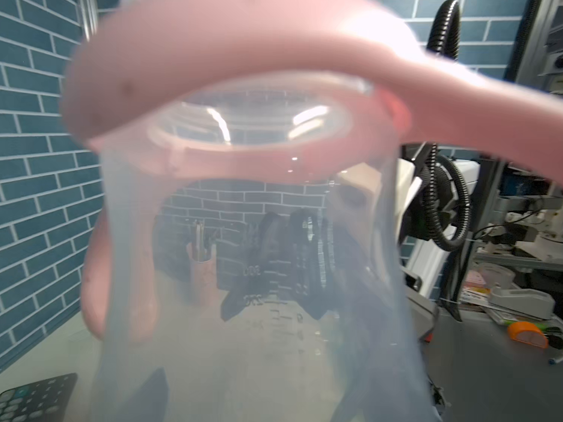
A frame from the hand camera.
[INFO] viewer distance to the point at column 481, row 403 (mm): 487
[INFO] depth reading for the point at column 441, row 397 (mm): 485
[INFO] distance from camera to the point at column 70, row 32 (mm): 634
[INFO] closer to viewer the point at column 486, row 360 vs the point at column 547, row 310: point at column 486, row 360
